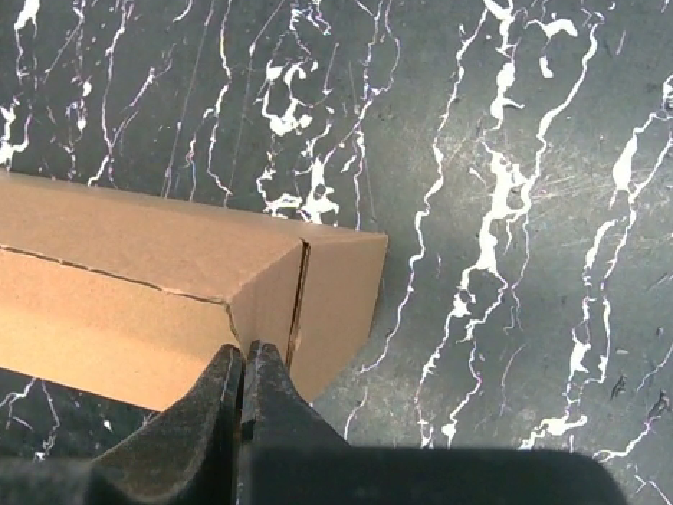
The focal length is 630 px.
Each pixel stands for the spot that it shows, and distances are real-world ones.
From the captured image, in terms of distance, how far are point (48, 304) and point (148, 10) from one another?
0.827 feet

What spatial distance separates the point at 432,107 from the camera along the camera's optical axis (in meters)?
0.35

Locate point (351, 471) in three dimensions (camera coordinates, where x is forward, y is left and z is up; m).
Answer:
(0.033, -0.001, -0.012)

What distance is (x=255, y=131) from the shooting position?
370mm

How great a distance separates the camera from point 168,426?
0.09 metres

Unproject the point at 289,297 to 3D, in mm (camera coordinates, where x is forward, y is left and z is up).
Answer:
(202, 16, -15)

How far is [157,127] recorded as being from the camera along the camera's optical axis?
1.251 ft

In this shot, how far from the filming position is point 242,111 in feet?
1.22

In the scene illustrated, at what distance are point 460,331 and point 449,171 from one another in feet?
0.29

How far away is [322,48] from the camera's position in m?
0.36

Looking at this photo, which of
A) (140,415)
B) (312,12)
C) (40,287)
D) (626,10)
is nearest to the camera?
(40,287)

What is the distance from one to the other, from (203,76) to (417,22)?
0.418 ft

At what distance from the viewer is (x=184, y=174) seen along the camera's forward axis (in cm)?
37.9

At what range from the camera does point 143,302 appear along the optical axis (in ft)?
0.59

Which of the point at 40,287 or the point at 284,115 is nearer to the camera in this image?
the point at 40,287

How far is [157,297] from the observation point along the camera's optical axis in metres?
0.18

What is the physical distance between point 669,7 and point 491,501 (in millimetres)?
357

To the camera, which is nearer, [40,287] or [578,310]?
[40,287]

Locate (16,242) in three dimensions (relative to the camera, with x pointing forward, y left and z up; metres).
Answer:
(0.187, 0.100, 0.003)

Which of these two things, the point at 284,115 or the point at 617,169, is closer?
the point at 617,169

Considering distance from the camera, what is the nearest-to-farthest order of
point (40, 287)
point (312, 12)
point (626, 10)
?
point (40, 287), point (626, 10), point (312, 12)

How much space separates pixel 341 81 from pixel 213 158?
0.09 metres

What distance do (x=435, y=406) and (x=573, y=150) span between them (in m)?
0.15
